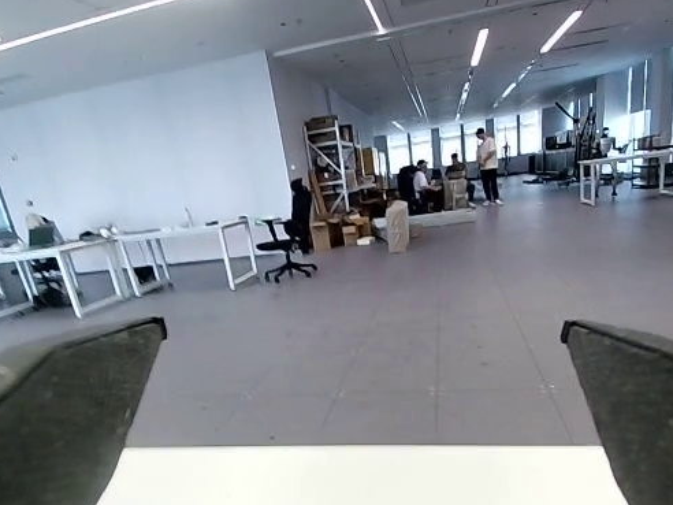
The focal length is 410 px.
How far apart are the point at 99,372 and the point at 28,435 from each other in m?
0.018

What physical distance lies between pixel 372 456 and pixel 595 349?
407 mm

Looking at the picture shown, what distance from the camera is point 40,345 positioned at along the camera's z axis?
0.070 meters

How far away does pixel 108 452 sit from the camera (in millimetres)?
78

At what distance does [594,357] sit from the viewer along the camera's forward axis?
80 millimetres

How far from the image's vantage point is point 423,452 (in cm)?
42.4

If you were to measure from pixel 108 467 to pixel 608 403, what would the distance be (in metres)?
0.098

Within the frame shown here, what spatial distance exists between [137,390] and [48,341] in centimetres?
2.3

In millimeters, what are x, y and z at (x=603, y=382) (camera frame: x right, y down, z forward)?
(53, 26, 76)

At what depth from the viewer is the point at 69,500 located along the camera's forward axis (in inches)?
2.62

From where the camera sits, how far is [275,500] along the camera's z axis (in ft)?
1.290

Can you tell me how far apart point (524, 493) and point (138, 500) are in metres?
0.394

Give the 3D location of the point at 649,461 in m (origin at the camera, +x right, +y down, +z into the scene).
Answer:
(0.053, 0.035, 0.063)

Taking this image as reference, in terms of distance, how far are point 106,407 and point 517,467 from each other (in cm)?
41.7

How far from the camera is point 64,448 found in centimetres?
6.7

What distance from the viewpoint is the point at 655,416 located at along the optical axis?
6.2 cm

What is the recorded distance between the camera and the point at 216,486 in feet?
1.408

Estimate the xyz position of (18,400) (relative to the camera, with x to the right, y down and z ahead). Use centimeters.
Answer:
(-4.5, 2.1, 6.0)
